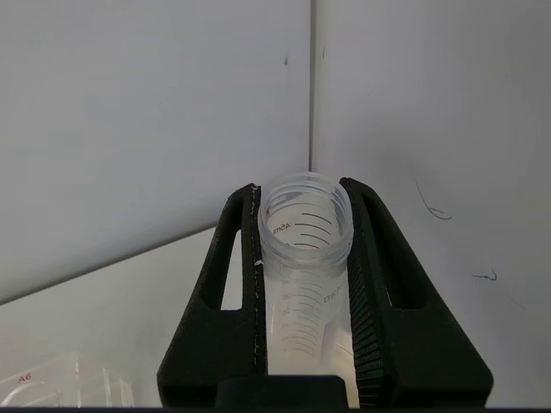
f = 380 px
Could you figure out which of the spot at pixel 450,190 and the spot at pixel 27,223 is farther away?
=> The spot at pixel 27,223 is more distant.
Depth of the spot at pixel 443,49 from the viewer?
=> The depth is 6 inches.
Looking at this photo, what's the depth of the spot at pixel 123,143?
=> Somewhere near 10 inches.
